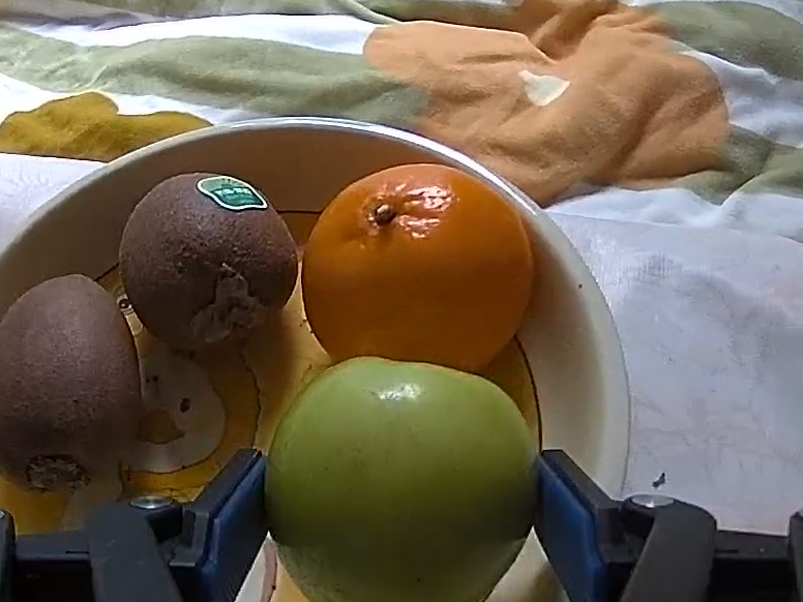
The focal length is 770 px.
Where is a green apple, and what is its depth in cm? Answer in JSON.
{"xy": [404, 485], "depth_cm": 11.5}
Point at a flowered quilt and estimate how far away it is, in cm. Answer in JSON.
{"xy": [685, 8], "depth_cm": 56.5}
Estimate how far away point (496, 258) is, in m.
0.184
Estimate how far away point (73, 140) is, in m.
0.574
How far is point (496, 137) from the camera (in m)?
0.519
